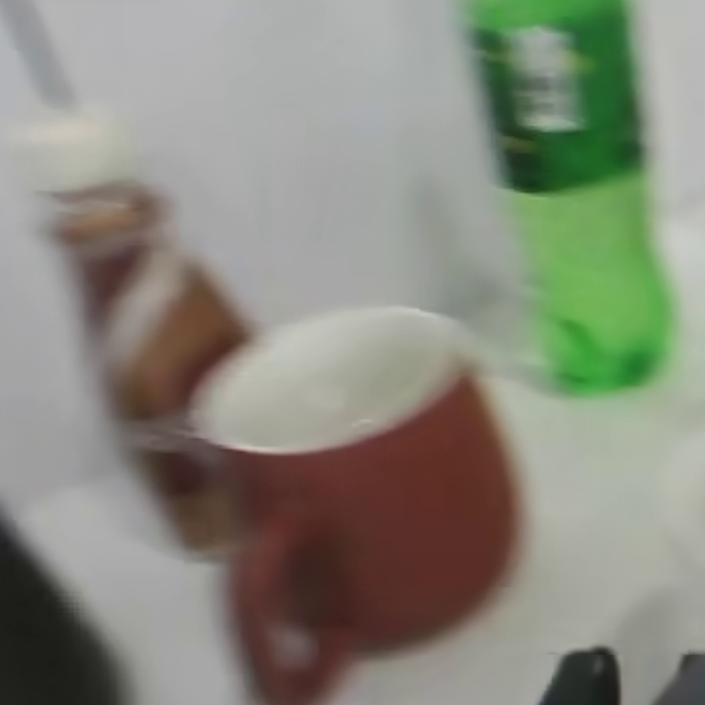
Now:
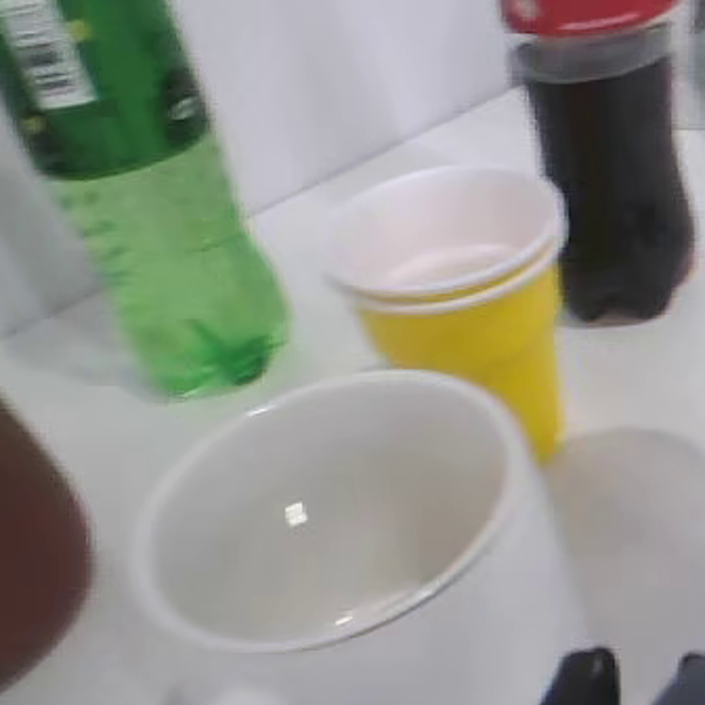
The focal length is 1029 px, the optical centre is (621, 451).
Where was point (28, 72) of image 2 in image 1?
[519, 98]
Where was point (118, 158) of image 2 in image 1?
[579, 175]
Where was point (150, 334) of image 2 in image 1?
[564, 335]
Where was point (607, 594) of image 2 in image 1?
out of view
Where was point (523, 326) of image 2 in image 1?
out of view
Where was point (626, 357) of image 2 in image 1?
out of view
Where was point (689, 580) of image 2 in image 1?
out of view
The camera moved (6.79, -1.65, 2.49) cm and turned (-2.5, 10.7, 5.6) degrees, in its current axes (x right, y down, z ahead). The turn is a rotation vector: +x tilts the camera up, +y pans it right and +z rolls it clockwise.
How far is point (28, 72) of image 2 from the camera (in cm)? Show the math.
In image 1: (519, 98)
Lens distortion: small
Corrected for the turn = (519, 98) rotated by (2.5, -10.7, -5.6) degrees = (277, 53)
Shift in x = 277 - 28 = 249 px
Pixels from centre = 277 - 621 = -344 px
Depth = (focal length · move right - pixels from centre · move ahead) / shift = (1029 · 6.79 - (-344) · 2.49) / 249 = (6986.91 - (-856.56)) / 249 = 7843.47 / 249 = 31.5 cm
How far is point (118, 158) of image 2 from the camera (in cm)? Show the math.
In image 1: (579, 175)
Lens distortion: small
Corrected for the turn = (579, 175) rotated by (2.5, -10.7, -5.6) degrees = (351, 133)
Shift in x = 351 - 118 = 233 px
Pixels from centre = 351 - 621 = -270 px
Depth = (focal length · move right - pixels from centre · move ahead) / shift = (1029 · 6.79 - (-270) · 2.49) / 233 = (6986.91 - (-672.3)) / 233 = 7659.21 / 233 = 32.9 cm
